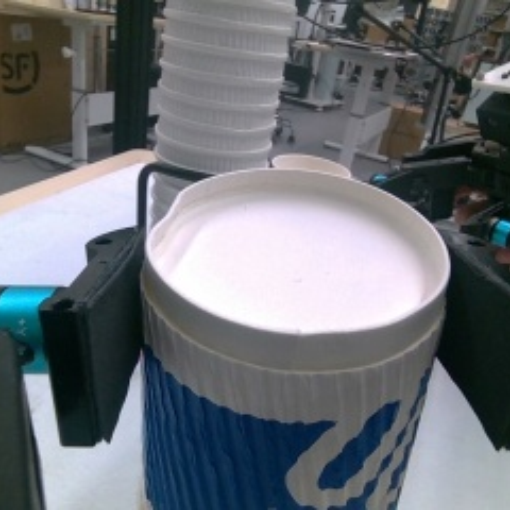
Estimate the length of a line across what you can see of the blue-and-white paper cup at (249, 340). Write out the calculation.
Real size ≈ 5.3 cm
Endpoints: (147, 340), (436, 340)
Size in pixels = 436 − 147 = 289 px
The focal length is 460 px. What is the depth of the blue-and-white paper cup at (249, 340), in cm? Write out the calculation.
Distance = focal length × real size ÷ size in pixels = 460 × 5.3 ÷ 289 = 8.4 cm
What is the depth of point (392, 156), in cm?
337.0
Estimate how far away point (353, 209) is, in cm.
12.4
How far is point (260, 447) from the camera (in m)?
0.078
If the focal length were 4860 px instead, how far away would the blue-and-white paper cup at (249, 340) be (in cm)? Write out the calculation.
Distance = focal length × real size ÷ size in pixels = 4860 × 5.3 ÷ 289 = 89.1 cm
